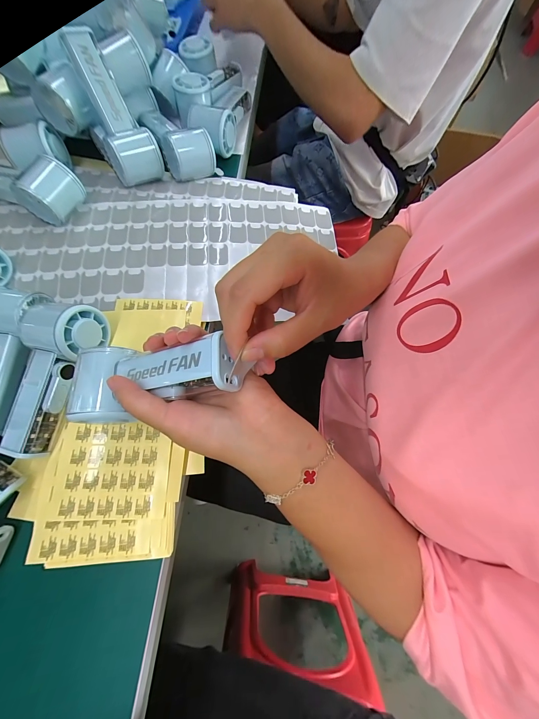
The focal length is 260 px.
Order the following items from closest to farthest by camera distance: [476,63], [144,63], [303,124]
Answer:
[144,63] → [476,63] → [303,124]

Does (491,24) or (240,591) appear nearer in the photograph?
(491,24)

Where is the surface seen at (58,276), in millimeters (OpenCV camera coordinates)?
(-266, -104, 332)

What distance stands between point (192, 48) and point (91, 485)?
26.19 inches

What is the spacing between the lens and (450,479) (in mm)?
170

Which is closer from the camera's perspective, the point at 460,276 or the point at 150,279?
the point at 460,276

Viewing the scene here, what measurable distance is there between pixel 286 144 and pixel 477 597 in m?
0.935

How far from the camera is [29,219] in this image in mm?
358

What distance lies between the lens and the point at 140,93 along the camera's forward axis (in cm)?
40.9

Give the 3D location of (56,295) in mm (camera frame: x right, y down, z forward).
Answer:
(-263, -79, 325)

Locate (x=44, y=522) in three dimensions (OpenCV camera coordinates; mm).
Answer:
(-203, 148, 239)

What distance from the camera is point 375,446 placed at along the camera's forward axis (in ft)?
0.749

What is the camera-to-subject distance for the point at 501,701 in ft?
0.519

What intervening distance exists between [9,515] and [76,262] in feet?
0.937

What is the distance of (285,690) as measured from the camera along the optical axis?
0.376 m

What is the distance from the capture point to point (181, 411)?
0.175m

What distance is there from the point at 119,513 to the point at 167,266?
27.8 centimetres

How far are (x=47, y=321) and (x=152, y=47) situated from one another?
1.648ft

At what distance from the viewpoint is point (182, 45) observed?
17.72 inches

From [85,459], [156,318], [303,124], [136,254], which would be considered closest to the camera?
[85,459]

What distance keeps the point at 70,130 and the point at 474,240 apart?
1.676 ft

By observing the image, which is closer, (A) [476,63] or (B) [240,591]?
(A) [476,63]

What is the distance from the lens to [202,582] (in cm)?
81.2
